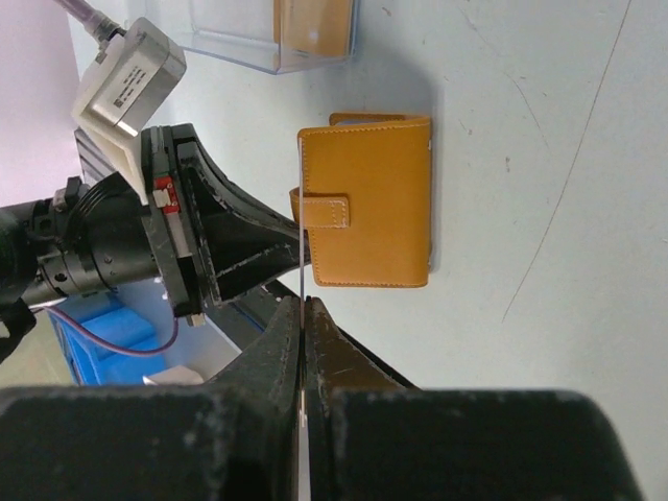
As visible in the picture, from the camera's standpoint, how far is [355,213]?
27.8 cm

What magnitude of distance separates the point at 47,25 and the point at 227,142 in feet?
1.474

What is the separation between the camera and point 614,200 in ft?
0.687

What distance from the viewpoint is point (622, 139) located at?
0.199 m

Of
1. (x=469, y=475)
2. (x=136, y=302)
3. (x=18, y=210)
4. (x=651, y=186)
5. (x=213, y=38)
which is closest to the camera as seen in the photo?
(x=469, y=475)

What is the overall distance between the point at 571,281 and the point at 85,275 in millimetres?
253

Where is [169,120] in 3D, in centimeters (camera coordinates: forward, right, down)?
(48.3, -18.2, -14.3)

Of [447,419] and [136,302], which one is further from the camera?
[136,302]

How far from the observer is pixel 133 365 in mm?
722

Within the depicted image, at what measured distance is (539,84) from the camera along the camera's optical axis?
0.215m

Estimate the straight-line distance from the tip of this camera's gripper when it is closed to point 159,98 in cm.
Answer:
11.5

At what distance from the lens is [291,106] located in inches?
13.30

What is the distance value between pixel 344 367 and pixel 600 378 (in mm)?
212

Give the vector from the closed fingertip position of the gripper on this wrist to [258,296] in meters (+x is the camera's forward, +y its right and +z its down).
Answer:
(0.318, -0.070, 0.031)

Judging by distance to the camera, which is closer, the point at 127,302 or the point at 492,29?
the point at 492,29

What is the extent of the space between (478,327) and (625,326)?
8.0cm

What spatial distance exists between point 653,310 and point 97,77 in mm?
265

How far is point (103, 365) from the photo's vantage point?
0.706m

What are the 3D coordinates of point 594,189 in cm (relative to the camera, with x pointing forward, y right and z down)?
(21.4, 12.0, -2.8)

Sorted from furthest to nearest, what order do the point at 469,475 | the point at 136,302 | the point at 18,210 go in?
1. the point at 136,302
2. the point at 18,210
3. the point at 469,475

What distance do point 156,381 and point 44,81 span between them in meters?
0.494

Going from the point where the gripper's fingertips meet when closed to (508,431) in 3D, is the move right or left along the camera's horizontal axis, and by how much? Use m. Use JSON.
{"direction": "right", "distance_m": 0.023}

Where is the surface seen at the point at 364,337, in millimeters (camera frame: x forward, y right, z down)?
(369, 25, 71)

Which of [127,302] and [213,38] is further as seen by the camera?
[127,302]

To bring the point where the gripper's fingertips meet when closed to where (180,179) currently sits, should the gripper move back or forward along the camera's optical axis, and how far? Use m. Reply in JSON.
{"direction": "forward", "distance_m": 0.065}

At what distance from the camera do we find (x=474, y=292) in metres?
0.279

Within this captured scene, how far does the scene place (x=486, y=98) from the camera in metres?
0.234
